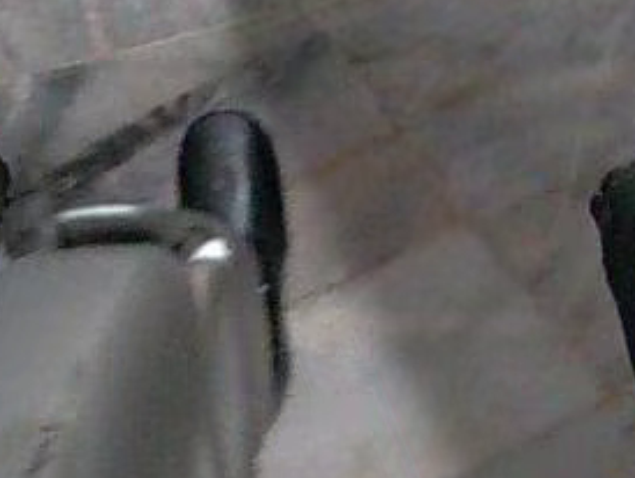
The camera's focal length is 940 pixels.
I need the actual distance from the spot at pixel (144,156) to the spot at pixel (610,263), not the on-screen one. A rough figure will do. Somewhere around 51 cm.
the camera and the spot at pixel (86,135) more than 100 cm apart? No
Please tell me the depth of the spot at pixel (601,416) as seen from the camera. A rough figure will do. Roughly 62 cm.
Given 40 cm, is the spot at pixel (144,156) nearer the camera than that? No
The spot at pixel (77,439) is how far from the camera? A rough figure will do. I'd say 16 cm.
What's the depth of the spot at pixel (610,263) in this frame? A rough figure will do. The camera is 11 cm from the spot at pixel (610,263).
